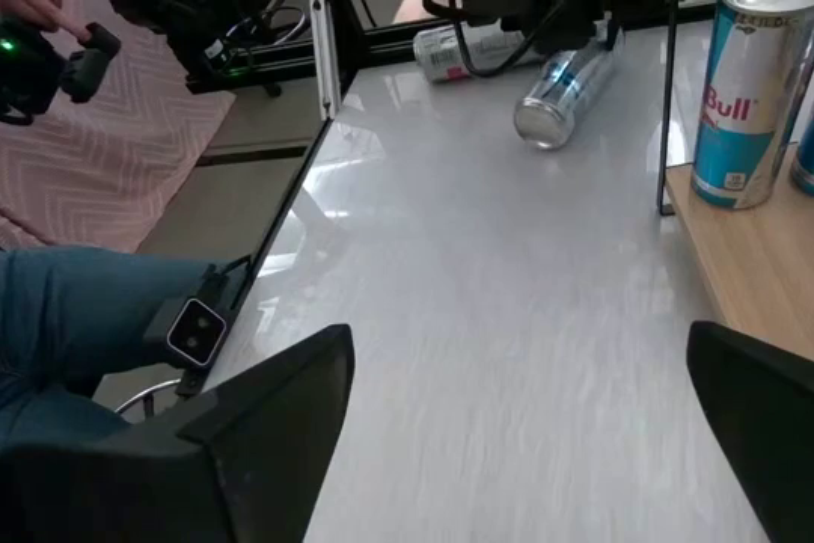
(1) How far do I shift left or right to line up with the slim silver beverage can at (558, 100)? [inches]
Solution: Right 2.6 in
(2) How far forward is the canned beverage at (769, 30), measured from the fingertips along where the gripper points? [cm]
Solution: 16.1 cm
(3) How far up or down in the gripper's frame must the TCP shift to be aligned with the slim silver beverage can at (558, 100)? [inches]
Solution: Up 1.8 in
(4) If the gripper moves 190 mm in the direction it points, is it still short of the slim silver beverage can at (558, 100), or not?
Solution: Yes
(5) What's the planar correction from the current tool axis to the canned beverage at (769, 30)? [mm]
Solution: Right 129 mm, up 82 mm
